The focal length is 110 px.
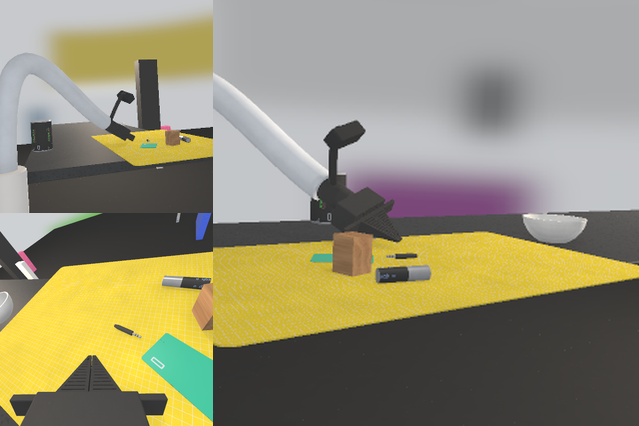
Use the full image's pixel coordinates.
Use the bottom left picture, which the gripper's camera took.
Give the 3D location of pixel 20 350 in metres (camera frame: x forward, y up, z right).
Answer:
(0.221, -0.063, -0.178)

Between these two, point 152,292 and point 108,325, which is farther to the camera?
point 152,292

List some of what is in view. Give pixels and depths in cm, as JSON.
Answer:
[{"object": "battery", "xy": [185, 282], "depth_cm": 20.3}, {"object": "card", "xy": [195, 377], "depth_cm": 13.4}, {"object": "plug", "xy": [126, 330], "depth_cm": 18.2}]

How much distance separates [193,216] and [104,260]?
4.668 ft

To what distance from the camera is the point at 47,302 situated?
0.997 feet

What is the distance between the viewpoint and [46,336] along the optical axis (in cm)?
22.6

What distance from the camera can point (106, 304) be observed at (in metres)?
0.240

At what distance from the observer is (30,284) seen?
410 mm

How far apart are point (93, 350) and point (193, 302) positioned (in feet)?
0.576

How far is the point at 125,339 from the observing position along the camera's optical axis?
0.596ft

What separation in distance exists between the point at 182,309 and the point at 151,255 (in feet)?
4.952

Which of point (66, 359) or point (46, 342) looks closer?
point (66, 359)

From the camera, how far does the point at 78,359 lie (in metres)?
0.179

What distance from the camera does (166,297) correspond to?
8.38 inches

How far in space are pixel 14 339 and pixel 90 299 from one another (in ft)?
0.648

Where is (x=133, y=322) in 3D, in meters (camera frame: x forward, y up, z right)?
(0.196, -0.006, 0.045)

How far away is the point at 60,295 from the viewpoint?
0.306 m
